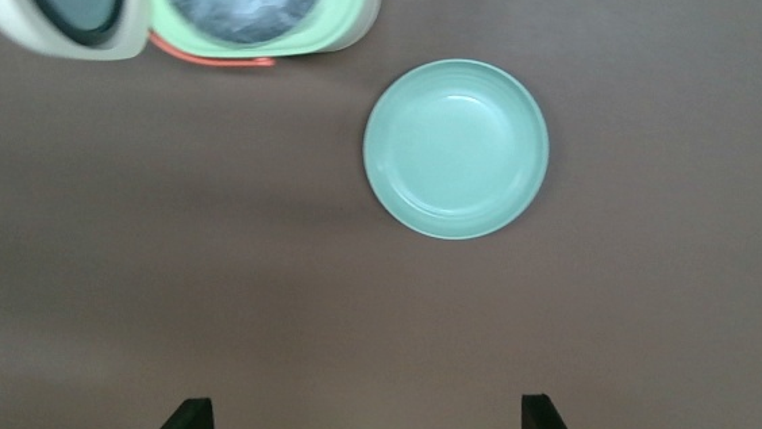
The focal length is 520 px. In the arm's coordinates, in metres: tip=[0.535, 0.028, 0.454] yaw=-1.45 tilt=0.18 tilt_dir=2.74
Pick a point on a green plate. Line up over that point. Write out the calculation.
Green plate: at (455, 136)
Going straight down, the gripper lands at: (435, 144)
Gap right in the image: about 0.022 m
Gap up in the image: about 0.009 m
Image right, in the arm's axes = (cos(yaw), sin(yaw)) = (cos(-1.45), sin(-1.45)) = (0.121, -0.993)
Image up, in the arm's axes = (-sin(yaw), cos(yaw)) = (0.993, 0.121)
Move = gap right * image right + gap up * image up = 0.022 * (0.121, -0.993) + 0.009 * (0.993, 0.121) = (0.012, -0.021) m
Target = tip + move = (0.535, 0.028) + (0.012, -0.021) = (0.547, 0.007) m
Length of the move = sqrt(0.012^2 + (-0.021)^2) = 0.024 m
Already lined up (within 0.02 m)? 0.024 >= 0.02, so no
